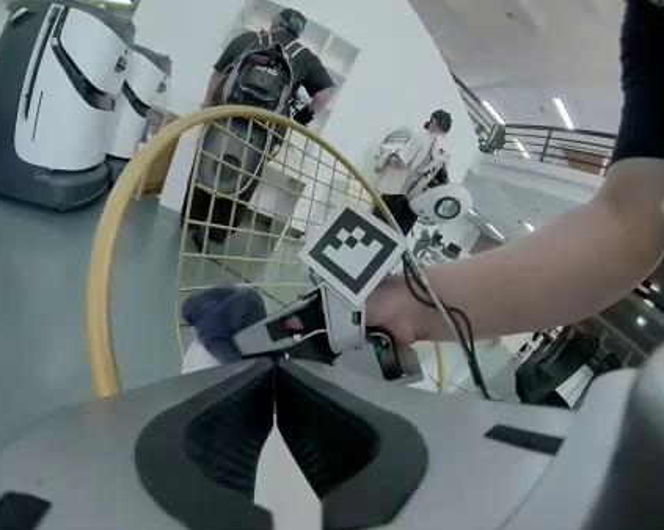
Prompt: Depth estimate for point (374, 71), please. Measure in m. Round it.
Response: 1.8 meters

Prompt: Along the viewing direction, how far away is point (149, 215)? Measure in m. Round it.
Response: 1.2 meters

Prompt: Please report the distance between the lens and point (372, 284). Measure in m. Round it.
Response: 0.2 meters

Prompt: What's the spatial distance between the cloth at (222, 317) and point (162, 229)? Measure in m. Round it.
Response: 1.3 meters

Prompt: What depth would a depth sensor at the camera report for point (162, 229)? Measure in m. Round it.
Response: 1.2 meters

